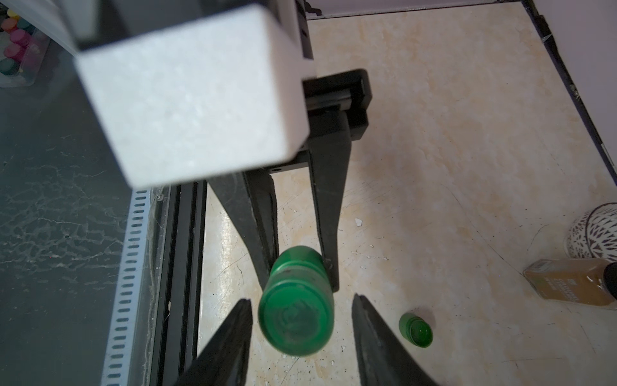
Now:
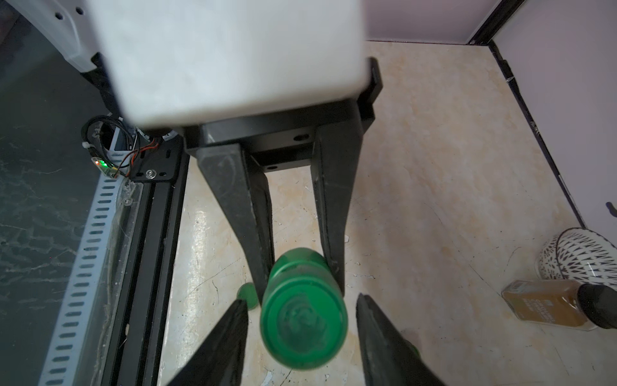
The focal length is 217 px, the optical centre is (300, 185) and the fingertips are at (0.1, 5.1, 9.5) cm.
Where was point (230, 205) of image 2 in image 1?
[234, 210]
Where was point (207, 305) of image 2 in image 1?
[233, 286]
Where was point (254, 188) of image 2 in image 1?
[255, 192]
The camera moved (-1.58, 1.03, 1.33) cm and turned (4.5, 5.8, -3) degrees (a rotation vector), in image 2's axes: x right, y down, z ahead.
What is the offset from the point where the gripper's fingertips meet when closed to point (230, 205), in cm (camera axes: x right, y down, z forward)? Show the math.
Same point in image 1: (234, 210)
Lens distortion: small
Corrected for the turn = (234, 210) rotated by (-4.5, -5.8, 3) degrees = (206, 224)
Disparity in x = 206 - 230 = -24 px
Pixels from centre = 206 - 300 = -94 px
Depth = (focal length * move right - pixels from centre * move ahead) / disparity = (217 * (-1.58) - (-94) * 1.33) / (-24) = (-342.86 - (-125.02)) / (-24) = -217.84 / (-24) = 9.1 cm
Right of the camera = (x - centre x) * depth / focal length = (230 - 300) * 9.1 / 217 = -2.9 cm
Down from the camera = (y - centre y) * depth / focal length = (205 - 185) * 9.1 / 217 = 0.8 cm
From the fingertips = (right, down, depth) - fingertips = (-2.9, 0.8, 9.1) - (0.1, 5.1, 9.5) = (-3.0, -4.3, -0.4) cm
Between the fingers? no
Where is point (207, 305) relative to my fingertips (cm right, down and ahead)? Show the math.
Same point in image 1: (233, 286)
Lens distortion: small
Corrected for the turn = (233, 286) rotated by (-4.5, -5.8, 3) degrees = (198, 308)
Disparity in x = 198 - 207 = -9 px, too small to triangulate
Depth by eye: about 30.0 cm
Right of the camera: about -13.0 cm
Down from the camera: about 15.5 cm
From the fingertips = (right, down, depth) - fingertips = (-13.0, 15.5, 30.0) - (0.1, 5.1, 9.5) = (-13.1, 10.4, 20.5) cm
Between the fingers? no
